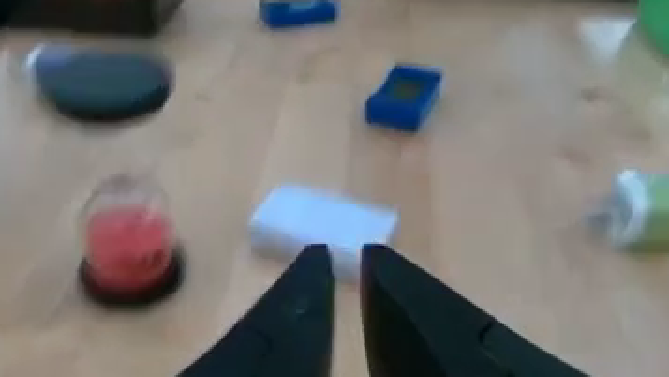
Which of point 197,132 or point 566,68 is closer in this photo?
point 197,132

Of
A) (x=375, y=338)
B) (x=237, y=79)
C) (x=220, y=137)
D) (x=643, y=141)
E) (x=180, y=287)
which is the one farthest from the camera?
(x=237, y=79)

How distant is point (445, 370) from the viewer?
66 millimetres

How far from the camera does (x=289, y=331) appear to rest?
0.07m

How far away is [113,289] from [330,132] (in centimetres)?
17.1

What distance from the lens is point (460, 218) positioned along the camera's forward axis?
0.31 metres

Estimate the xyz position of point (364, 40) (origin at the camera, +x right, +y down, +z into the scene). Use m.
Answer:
(0.024, -0.120, 0.491)

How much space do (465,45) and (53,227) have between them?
343 mm

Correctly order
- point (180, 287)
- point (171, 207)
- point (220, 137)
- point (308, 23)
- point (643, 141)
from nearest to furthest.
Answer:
point (180, 287) < point (171, 207) < point (220, 137) < point (643, 141) < point (308, 23)

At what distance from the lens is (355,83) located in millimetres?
427

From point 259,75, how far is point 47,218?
18.9 cm

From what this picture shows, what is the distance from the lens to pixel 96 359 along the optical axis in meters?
0.23

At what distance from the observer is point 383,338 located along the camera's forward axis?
3.58 inches

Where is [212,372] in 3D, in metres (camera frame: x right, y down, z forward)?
(-0.013, 0.019, 0.062)

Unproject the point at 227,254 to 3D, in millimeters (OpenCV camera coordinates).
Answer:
(-50, 30, 279)

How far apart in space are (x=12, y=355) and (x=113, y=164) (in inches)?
5.16

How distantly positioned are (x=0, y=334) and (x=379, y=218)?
0.542ft

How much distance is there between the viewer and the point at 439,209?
0.32 metres

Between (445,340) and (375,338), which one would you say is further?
(375,338)

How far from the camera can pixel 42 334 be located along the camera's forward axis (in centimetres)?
23.4

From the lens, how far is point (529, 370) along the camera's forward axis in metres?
0.07

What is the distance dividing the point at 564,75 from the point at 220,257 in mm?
304
